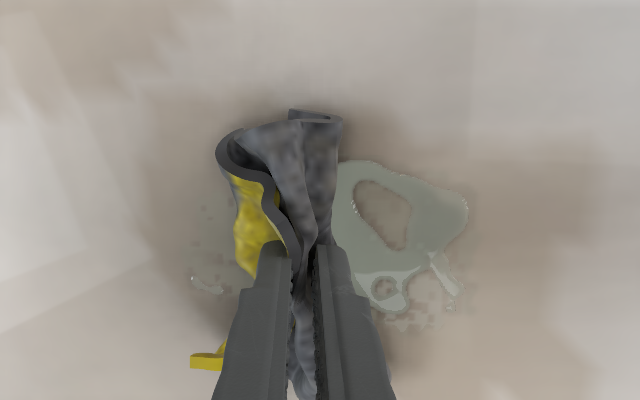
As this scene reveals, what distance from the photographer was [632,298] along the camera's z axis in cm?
15.4

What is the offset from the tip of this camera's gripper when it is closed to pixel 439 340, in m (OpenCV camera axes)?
(0.054, 0.032, 0.010)

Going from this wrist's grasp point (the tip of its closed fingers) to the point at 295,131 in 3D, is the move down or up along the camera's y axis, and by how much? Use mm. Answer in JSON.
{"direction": "up", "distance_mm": 46}

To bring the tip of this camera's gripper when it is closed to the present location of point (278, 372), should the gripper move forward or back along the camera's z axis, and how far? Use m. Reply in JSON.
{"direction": "back", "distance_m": 0.072}

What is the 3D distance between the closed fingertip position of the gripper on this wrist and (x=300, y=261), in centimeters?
1.6

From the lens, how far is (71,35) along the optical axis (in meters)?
0.173

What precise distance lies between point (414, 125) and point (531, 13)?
48 millimetres

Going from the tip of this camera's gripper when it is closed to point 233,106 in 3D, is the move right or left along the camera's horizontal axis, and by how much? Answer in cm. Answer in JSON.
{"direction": "left", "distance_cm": 2.6}

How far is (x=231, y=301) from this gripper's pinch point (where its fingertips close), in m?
0.047

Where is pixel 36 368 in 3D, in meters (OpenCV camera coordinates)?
(-0.152, 0.090, 0.238)

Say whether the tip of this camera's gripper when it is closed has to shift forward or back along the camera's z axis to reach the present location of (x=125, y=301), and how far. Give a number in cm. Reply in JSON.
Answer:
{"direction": "forward", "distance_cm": 4.2}

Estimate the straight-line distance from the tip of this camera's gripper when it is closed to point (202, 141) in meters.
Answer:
0.062

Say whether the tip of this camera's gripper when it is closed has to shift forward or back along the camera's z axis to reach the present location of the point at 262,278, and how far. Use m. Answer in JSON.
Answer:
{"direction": "back", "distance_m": 0.033}

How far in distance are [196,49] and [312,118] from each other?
0.167 feet

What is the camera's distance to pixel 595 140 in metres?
0.142

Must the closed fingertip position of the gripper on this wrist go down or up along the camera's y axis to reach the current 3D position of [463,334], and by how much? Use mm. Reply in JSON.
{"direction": "down", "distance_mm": 29}

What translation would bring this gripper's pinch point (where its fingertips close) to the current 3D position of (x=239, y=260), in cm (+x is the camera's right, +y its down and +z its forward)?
(-2.5, 0.0, 0.6)

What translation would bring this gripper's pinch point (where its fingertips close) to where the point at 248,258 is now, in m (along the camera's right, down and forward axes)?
(-0.021, -0.001, 0.004)

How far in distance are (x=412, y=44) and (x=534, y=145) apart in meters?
0.052

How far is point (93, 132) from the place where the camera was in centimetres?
18.5
